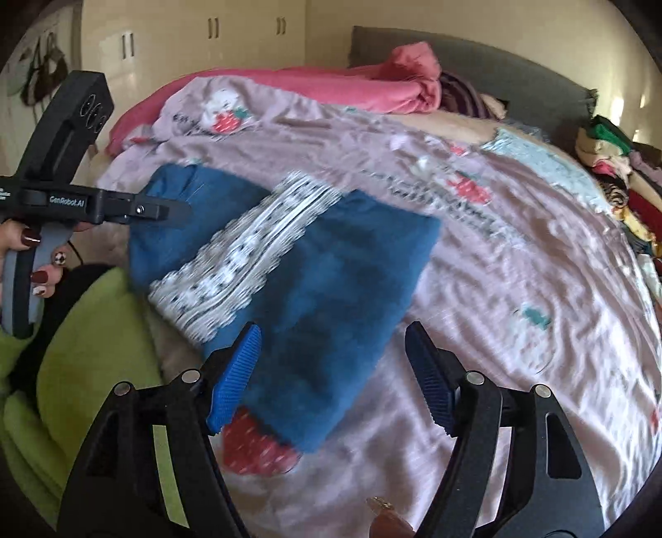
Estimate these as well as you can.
Prompt: Tell me how far into the scene the spot at (x=389, y=395) sits, measured from the camera. I need it in centimetres. Round it.
Response: about 14 cm

Prompt: Quick check: how far is the spot at (x=308, y=345) from the spot at (x=350, y=193)? I need it in centimetres. Round it.
Response: about 17 cm

Prompt: Of the two, the spot at (x=308, y=345) and the spot at (x=435, y=253), which one is farther back?
Response: the spot at (x=435, y=253)

Prompt: Is the spot at (x=478, y=395) nearer to the camera than the spot at (x=305, y=64), or the other way round?
Response: the spot at (x=478, y=395)

